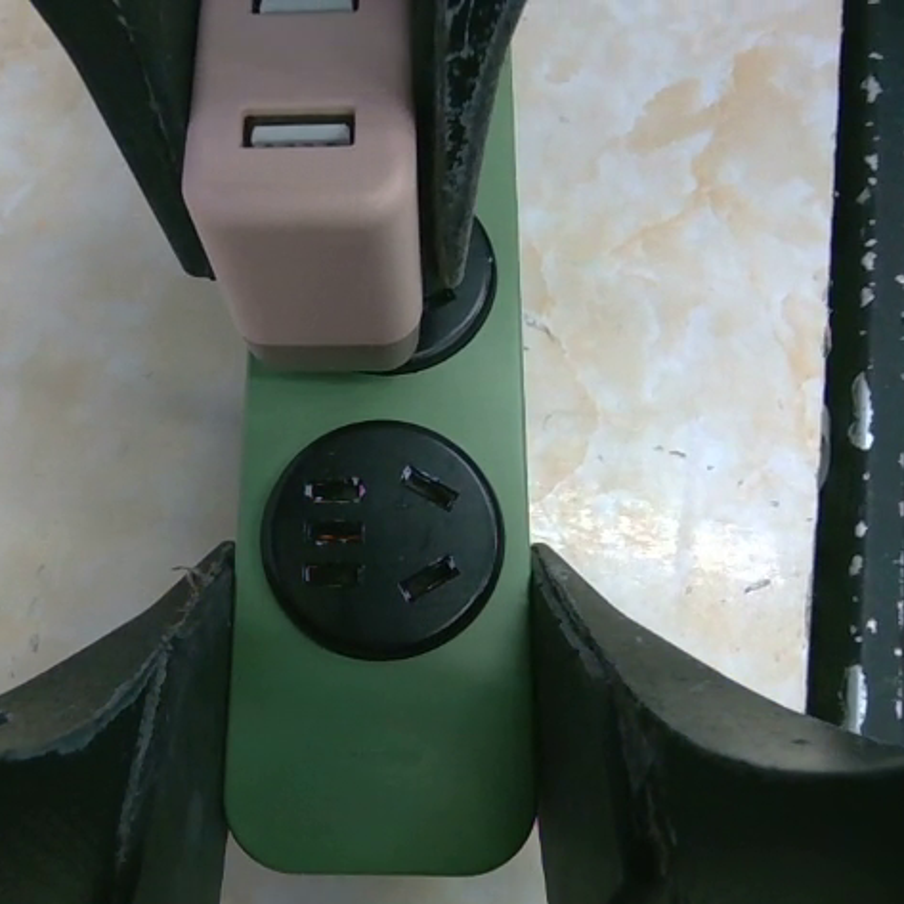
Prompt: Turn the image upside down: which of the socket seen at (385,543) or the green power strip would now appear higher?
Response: the green power strip

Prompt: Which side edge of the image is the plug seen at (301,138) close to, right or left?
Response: left

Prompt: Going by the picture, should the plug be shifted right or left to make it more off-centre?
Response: left

